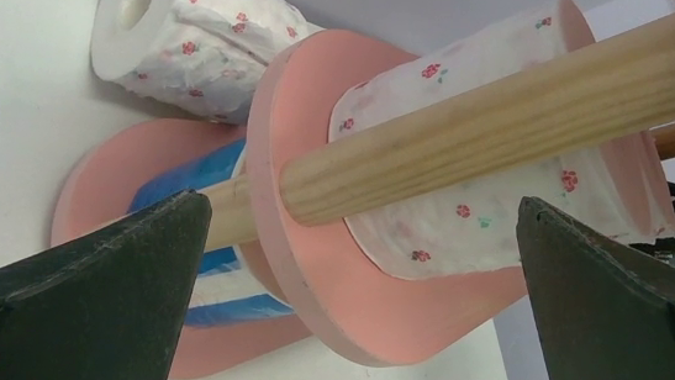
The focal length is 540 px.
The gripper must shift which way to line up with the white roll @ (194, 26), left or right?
Left, I think.

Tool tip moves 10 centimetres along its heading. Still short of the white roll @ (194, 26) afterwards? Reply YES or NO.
YES

